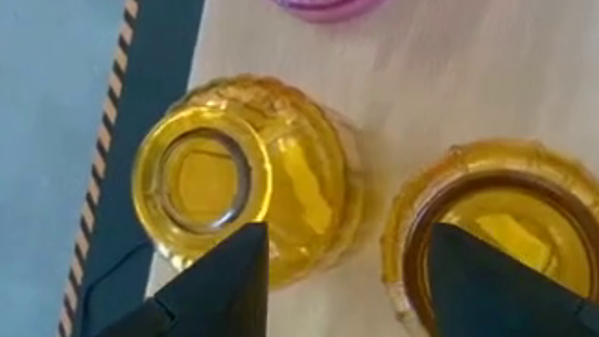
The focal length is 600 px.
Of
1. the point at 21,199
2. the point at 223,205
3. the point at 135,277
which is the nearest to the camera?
the point at 223,205

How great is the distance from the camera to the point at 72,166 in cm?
144.2

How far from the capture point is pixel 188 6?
134.1 centimetres

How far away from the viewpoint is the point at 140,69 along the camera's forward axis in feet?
4.522

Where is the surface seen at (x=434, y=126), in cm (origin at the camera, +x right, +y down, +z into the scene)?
(4.9, -1.6, 21.7)

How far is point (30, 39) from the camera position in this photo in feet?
4.943

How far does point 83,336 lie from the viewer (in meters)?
1.379

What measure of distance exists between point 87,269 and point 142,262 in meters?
0.159

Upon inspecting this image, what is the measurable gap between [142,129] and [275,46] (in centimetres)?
118.1

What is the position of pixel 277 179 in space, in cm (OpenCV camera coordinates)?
(-0.5, 0.3, 14.1)

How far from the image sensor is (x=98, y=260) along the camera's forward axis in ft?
4.544

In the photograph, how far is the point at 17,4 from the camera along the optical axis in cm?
152.7

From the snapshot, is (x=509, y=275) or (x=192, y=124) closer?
(x=509, y=275)

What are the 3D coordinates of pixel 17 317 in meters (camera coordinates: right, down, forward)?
(-0.689, 0.364, 1.467)

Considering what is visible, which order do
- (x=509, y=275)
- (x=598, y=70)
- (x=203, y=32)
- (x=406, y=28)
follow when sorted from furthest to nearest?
(x=203, y=32)
(x=406, y=28)
(x=598, y=70)
(x=509, y=275)

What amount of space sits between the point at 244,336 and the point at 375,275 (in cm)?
14.6

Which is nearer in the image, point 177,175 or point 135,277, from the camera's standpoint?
point 177,175

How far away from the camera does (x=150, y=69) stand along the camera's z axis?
136.8 cm

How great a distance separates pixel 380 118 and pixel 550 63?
0.062 meters

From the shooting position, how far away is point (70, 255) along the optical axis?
1.428m

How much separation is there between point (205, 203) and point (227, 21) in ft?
0.417

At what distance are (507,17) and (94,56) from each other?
1371mm

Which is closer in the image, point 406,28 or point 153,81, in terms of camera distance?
point 406,28
